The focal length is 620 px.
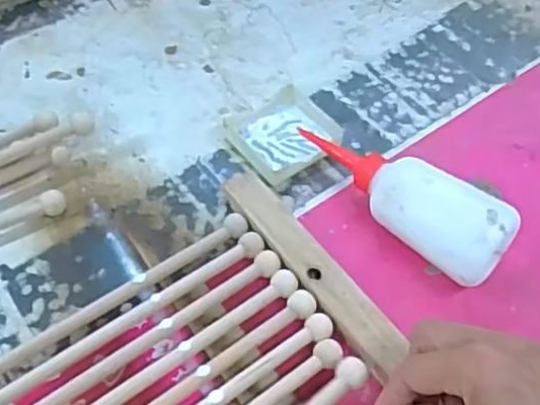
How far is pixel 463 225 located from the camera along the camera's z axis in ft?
1.33

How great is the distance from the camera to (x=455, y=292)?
0.44 m

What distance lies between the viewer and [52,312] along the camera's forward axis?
41.9 centimetres

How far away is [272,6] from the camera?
2.026ft

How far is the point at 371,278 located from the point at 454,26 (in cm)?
30.2

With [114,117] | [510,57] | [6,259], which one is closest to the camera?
[6,259]

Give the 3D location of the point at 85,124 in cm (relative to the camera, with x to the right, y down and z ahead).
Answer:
(-14.1, -6.0, 47.6)

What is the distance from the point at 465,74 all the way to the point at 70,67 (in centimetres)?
36.2

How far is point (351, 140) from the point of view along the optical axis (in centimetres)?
52.2

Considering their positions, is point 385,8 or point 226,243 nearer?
point 226,243

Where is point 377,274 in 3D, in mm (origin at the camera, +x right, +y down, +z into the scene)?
(79, 54, 454)

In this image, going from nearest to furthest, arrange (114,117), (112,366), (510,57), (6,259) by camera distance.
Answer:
(112,366), (6,259), (114,117), (510,57)

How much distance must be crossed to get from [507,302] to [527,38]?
0.30 m

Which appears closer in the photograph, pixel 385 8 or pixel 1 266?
pixel 1 266

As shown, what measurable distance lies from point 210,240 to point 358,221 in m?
0.12

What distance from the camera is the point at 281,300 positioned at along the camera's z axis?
0.42 metres

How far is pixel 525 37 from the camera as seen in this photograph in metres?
0.61

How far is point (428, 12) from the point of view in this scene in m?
0.62

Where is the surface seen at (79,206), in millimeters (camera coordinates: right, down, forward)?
(-144, 3, 471)

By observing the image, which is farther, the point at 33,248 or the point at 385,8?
the point at 385,8

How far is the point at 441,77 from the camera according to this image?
570 mm

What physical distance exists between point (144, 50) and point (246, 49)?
3.74 inches

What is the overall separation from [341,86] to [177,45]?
0.16 m
